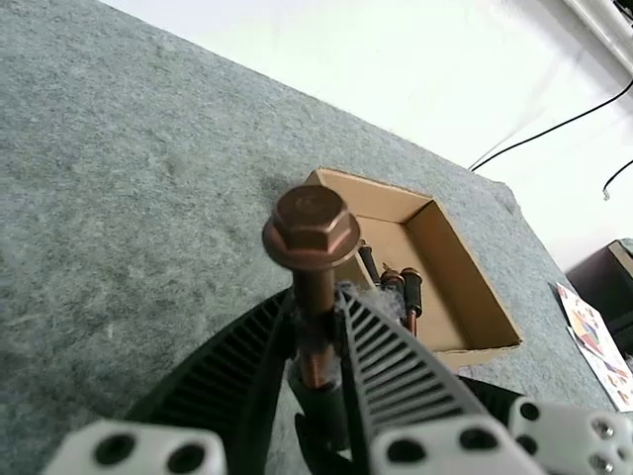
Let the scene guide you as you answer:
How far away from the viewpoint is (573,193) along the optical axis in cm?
95.9

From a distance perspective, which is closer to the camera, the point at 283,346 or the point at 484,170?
the point at 283,346

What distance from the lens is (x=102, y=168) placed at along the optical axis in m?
0.24

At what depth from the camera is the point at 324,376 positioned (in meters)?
0.13

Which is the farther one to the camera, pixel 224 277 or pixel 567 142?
pixel 567 142

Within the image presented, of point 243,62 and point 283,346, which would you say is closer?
point 283,346

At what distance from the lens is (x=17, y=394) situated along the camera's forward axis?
0.521 ft

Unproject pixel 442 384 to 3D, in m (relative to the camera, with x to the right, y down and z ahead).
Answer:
(0.026, 0.029, 0.090)

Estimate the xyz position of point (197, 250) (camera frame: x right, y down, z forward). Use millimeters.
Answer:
(-66, 6, 246)

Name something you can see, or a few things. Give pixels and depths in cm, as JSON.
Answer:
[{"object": "box", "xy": [465, 297], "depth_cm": 37.3}, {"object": "copper bolt", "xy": [313, 267], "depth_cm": 10.2}]

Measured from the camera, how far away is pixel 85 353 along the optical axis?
181 mm

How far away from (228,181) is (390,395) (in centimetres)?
23.4

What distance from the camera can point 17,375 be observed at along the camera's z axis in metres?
0.16

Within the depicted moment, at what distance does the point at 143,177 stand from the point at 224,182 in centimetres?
5.4

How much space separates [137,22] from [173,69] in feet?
0.17

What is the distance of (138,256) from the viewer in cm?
22.3

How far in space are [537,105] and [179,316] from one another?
0.66 metres

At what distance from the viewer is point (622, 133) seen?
81.6cm
